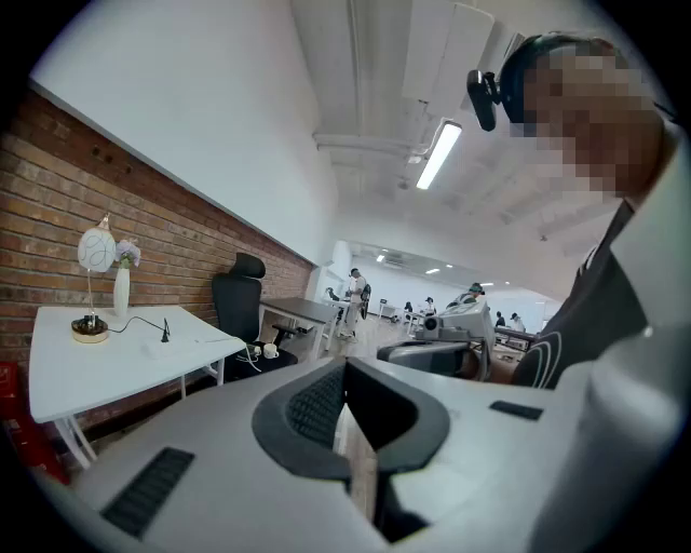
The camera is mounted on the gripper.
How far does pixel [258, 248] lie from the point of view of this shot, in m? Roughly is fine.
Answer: 1.49 metres.
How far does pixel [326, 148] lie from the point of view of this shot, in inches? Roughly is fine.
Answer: 71 inches.
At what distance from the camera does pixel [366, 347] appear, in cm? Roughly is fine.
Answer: 327 centimetres.
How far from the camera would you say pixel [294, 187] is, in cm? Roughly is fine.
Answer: 159 centimetres.
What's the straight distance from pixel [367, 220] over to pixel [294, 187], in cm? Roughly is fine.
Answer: 195 centimetres.
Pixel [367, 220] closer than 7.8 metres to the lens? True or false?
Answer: True.
